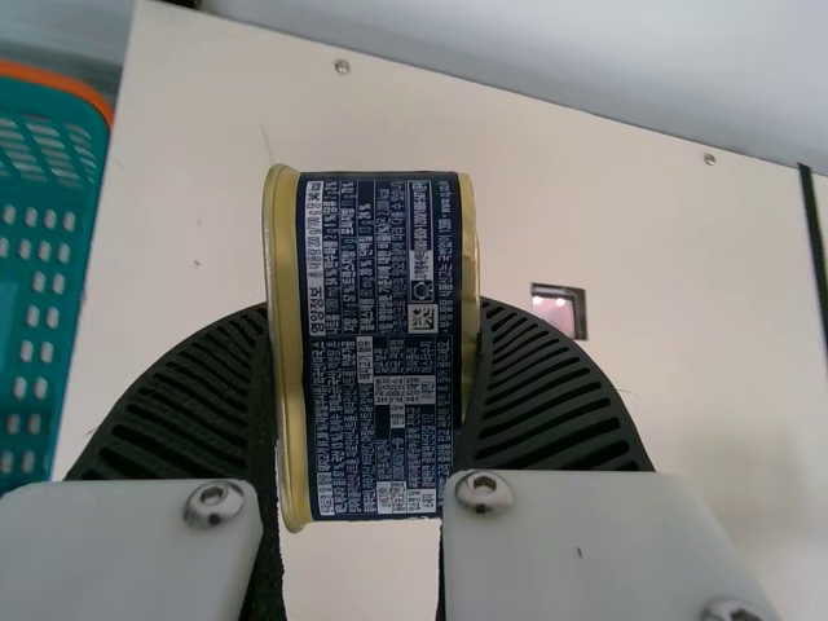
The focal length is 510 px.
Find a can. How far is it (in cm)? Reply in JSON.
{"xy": [371, 278], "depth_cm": 11.3}
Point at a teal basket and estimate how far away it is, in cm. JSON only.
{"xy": [53, 132], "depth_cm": 47.0}
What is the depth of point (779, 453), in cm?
56.3
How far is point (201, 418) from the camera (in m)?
0.089
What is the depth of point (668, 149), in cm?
59.6
